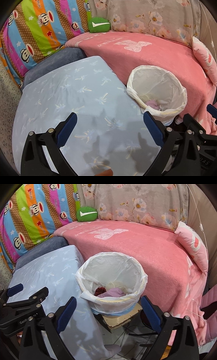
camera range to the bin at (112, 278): 466 millimetres
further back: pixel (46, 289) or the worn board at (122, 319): The worn board at (122, 319)
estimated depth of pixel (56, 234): 882 millimetres
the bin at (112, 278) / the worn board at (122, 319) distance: 232 millimetres
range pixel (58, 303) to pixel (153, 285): 363 millimetres
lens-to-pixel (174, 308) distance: 248 millimetres
